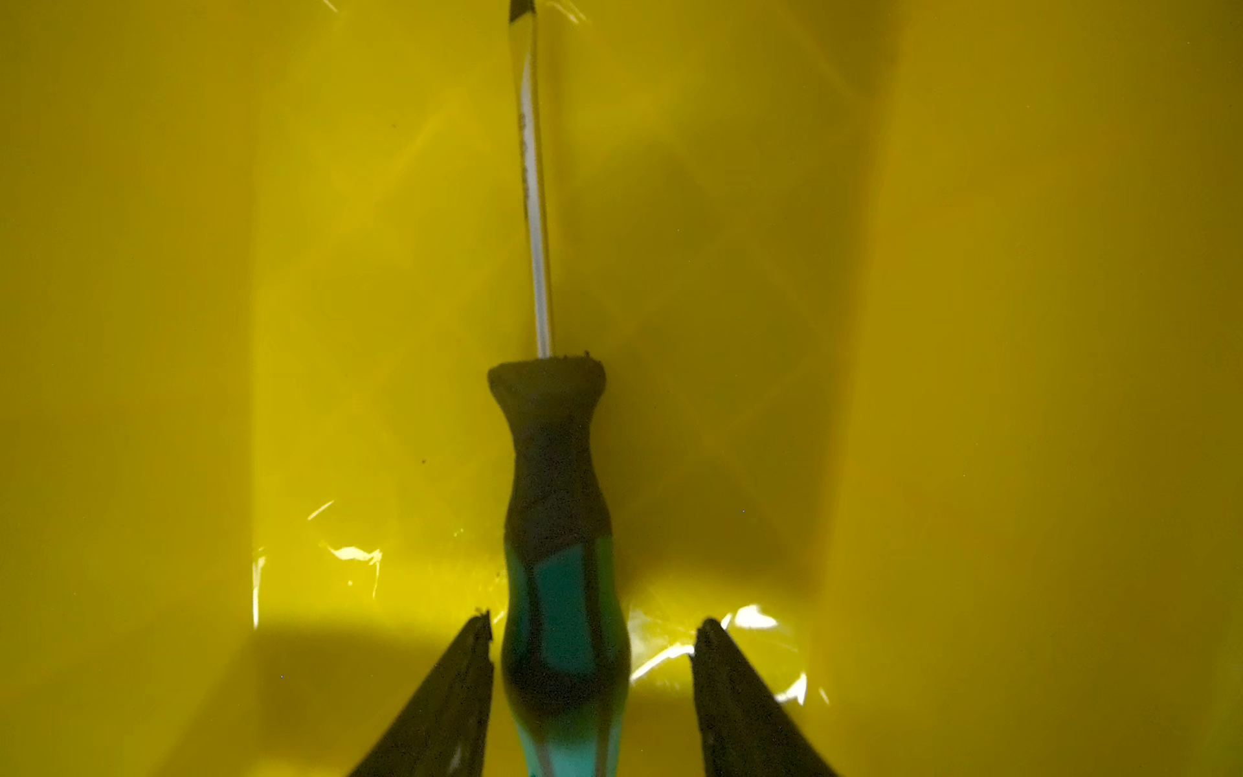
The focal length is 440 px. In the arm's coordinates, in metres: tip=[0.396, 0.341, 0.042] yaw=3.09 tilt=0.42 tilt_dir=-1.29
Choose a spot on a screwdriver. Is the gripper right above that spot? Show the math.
Screwdriver: pixel (567, 640)
Spot straight below the gripper: (593, 635)
Offset right in the image ~ -0.002 m
Offset up in the image ~ 0.009 m
Image right, in the arm's axes = (cos(yaw), sin(yaw)) = (cos(3.09), sin(3.09)) = (-0.999, 0.052)
Image up, in the arm's axes = (-sin(yaw), cos(yaw)) = (-0.052, -0.999)
Move = offset right * image right + offset up * image up = -0.002 * (-0.999, 0.052) + 0.009 * (-0.052, -0.999) = (0.002, -0.009) m
Goal = tip + move = (0.396, 0.341) + (0.002, -0.009) = (0.398, 0.332) m
Length of the move = sqrt(0.002**2 + (-0.009)**2) = 0.009 m
Lined up (within 0.02 m)? 0.009 < 0.02, so yes
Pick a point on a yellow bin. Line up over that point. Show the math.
Yellow bin: pixel (261, 451)
Spot straight below the gripper: (593, 635)
Offset right in the image ~ -0.096 m
Offset up in the image ~ 0.031 m
Image right, in the arm's axes = (cos(yaw), sin(yaw)) = (cos(3.09), sin(3.09)) = (-0.999, 0.052)
Image up, in the arm's axes = (-sin(yaw), cos(yaw)) = (-0.052, -0.999)
Move = offset right * image right + offset up * image up = -0.096 * (-0.999, 0.052) + 0.031 * (-0.052, -0.999) = (0.094, -0.036) m
Goal = tip + move = (0.396, 0.341) + (0.094, -0.036) = (0.490, 0.305) m
Length of the move = sqrt(0.094**2 + (-0.036)**2) = 0.101 m
Lined up before moving (within 0.02 m)? 0.101 >= 0.02, so no
